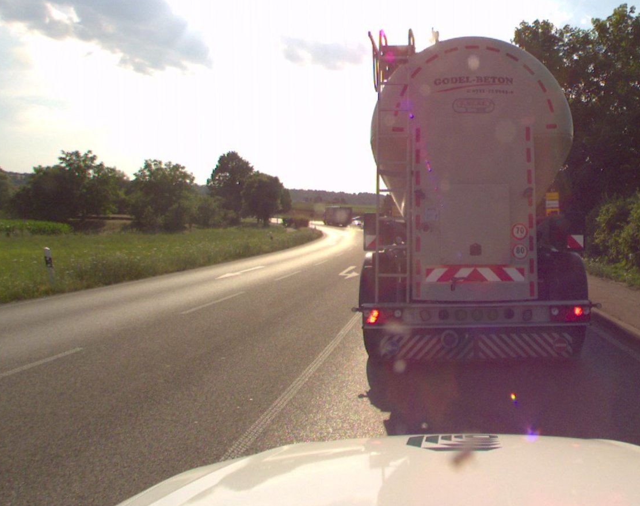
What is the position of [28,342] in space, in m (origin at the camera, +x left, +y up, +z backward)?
(3.69, -1.14, -8.50)

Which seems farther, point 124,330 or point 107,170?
point 107,170

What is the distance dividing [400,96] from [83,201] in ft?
252

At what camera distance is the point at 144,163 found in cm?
8170

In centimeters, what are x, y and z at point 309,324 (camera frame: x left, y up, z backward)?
(8, -109, -915)

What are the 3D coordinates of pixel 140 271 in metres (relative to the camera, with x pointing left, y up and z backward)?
(5.09, -0.50, -18.32)

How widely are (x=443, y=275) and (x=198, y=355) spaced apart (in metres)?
3.18

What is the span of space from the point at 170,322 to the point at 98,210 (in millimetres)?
72248

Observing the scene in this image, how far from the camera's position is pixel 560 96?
6.03m

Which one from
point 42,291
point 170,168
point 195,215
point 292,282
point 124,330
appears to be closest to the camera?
point 124,330

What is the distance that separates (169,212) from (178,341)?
65824 mm

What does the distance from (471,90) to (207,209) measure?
7335 cm

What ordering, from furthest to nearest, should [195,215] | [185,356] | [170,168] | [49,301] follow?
[170,168] → [195,215] → [49,301] → [185,356]

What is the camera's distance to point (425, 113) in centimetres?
613

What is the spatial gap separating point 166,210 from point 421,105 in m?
78.8

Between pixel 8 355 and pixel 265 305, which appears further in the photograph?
pixel 265 305

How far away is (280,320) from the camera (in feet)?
31.1

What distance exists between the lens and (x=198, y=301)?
12.3m

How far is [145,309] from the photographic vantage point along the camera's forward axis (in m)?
11.4

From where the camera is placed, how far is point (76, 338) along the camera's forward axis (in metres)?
8.64

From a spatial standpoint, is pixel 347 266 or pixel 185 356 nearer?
pixel 185 356

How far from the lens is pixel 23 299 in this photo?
13.6 meters

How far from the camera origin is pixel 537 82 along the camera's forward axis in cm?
599
